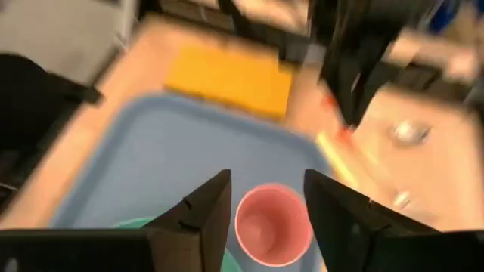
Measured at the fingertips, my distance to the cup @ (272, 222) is 0.268 m.
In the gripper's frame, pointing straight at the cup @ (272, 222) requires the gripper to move down.
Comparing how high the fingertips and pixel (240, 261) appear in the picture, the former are higher.
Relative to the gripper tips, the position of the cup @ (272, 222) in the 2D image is lower.
